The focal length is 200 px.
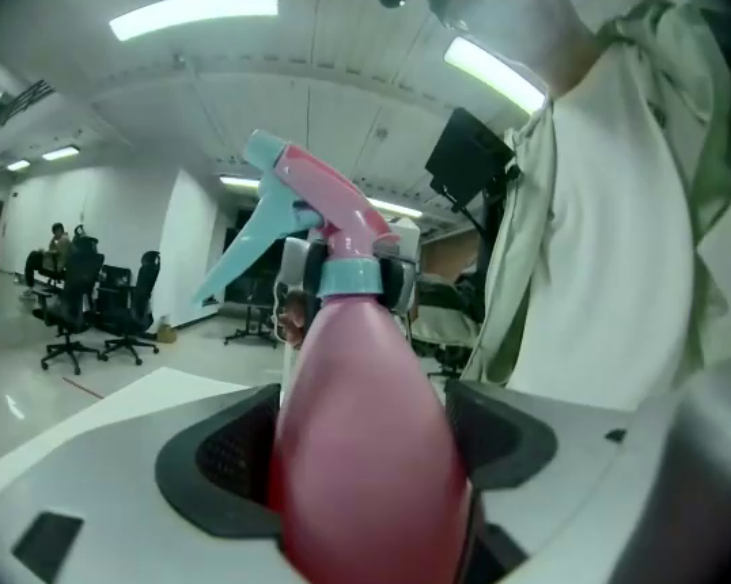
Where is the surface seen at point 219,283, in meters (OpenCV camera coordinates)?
(-0.087, -0.005, 0.107)

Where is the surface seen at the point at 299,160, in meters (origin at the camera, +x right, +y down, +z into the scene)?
(-0.036, -0.072, 0.097)

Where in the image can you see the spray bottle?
[363,482]

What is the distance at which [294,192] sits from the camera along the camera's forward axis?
0.333 feet

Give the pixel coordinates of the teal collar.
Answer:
(360, 276)

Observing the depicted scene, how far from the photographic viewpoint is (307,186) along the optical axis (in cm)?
9.7

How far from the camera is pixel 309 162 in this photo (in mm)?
98

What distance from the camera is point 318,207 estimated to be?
98mm

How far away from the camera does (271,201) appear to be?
4.11 inches

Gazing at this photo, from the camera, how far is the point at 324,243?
9.6cm

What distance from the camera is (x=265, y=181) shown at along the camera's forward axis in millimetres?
103

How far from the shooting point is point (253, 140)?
0.097 metres
